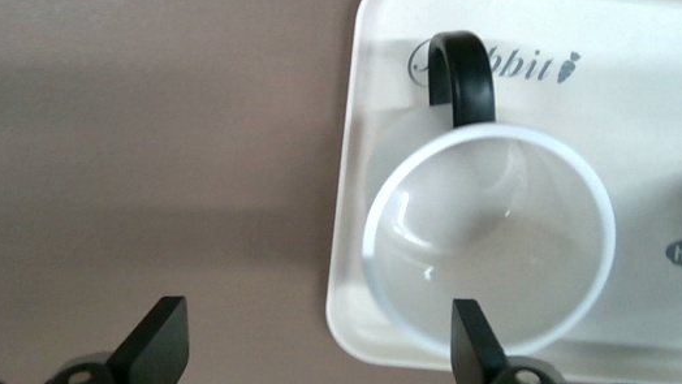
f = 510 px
Q: Which way does the cup seen at (490, 238) have to go in the picture to reach the tray seen at (657, 82)? Up or down?
A: Up.
Q: Which direction should the gripper move sideways to give the tray seen at (657, 82) a wide berth?
A: Left.
Q: Based on the image, should the gripper go right or left to steer clear of the cup seen at (490, 238)?
A: Left.
